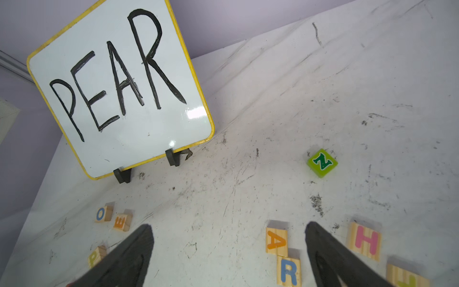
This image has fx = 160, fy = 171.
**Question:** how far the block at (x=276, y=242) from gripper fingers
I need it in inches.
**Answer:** The block at (x=276, y=242) is 6.6 inches away.

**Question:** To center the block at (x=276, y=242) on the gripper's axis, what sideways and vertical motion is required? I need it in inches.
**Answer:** Go 2.7 inches to the right and 5.2 inches down.

